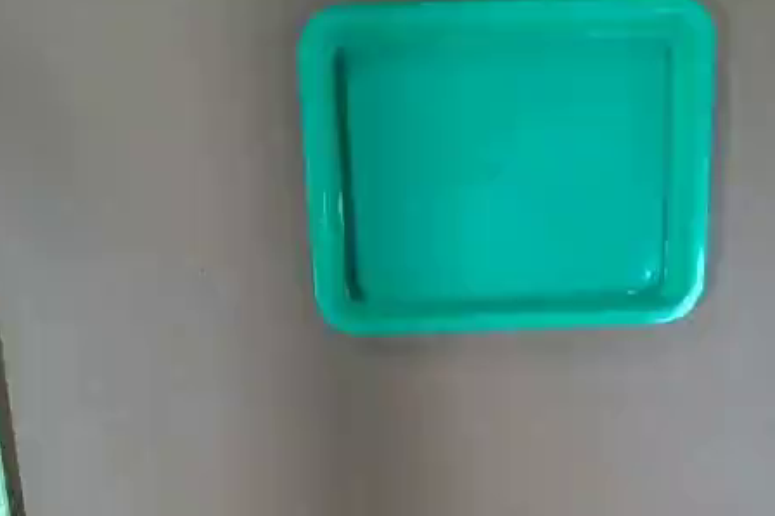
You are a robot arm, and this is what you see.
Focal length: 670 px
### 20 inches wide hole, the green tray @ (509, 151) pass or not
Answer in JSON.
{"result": true}

